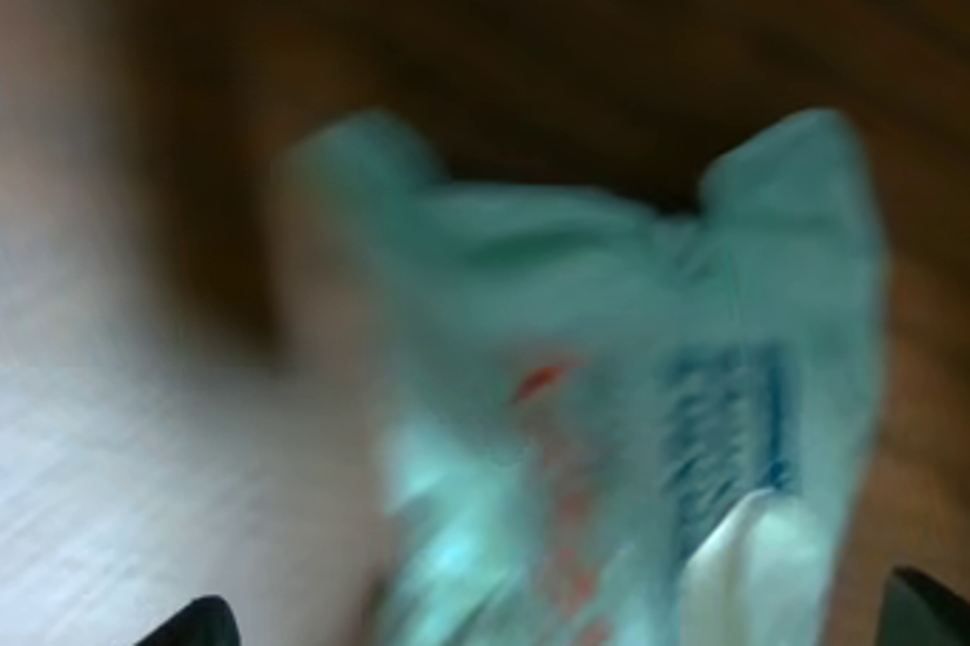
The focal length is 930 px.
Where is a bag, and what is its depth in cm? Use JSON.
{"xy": [641, 365], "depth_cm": 12.9}
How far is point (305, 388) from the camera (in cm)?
12.7
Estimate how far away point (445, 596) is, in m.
0.133
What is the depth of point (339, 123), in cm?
11.7
